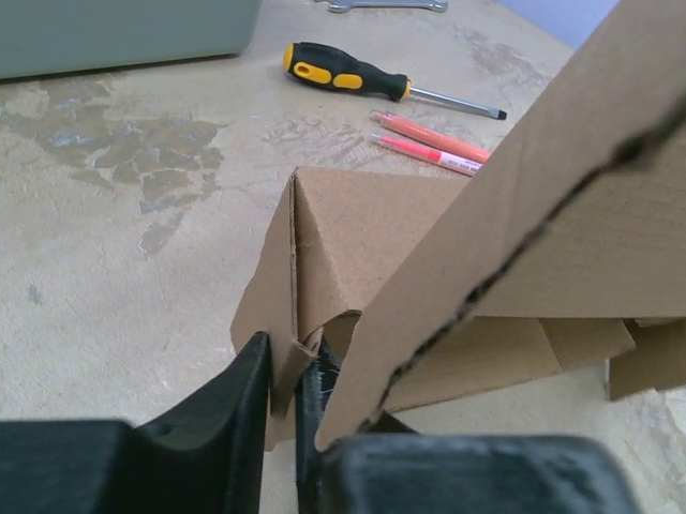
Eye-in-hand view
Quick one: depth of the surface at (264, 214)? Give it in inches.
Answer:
10.5 in.
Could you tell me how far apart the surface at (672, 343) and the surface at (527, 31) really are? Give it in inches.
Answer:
19.2 in.
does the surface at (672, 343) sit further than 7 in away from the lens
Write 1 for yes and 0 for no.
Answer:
1
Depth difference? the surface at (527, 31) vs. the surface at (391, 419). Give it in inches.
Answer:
19.5 in.
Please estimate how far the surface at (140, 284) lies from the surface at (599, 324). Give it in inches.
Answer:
8.2 in.
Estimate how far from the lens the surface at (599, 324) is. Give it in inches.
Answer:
8.0 in.
